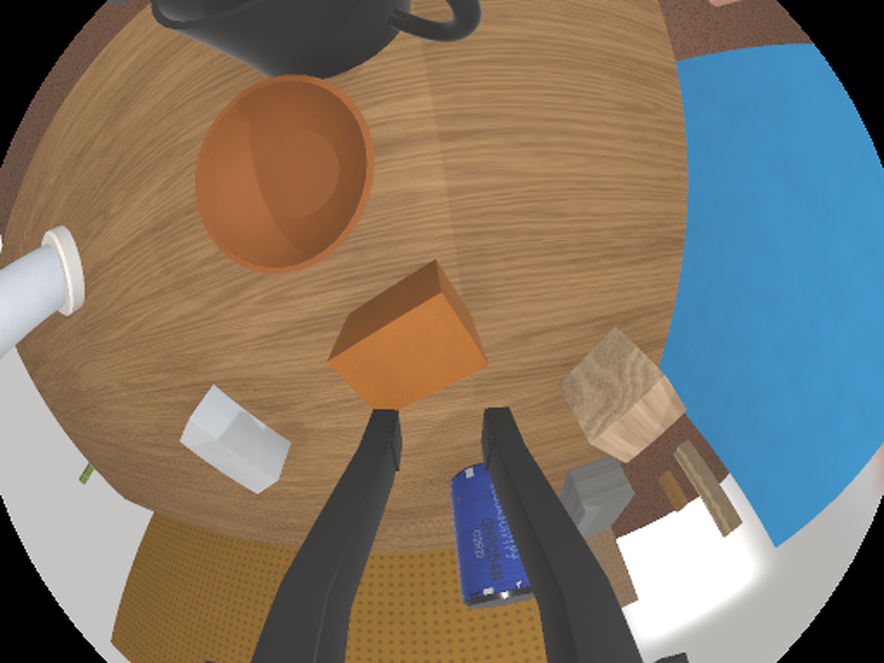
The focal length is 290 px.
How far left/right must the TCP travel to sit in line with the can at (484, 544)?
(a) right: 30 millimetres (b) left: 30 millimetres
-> a
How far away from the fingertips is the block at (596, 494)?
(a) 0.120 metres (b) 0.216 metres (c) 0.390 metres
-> b
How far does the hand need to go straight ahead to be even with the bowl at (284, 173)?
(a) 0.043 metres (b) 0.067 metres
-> a
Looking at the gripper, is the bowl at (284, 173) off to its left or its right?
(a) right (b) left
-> b
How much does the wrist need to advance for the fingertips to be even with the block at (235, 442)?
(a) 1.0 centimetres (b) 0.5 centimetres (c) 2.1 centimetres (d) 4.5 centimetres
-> c
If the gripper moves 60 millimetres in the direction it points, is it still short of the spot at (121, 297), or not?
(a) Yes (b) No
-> b
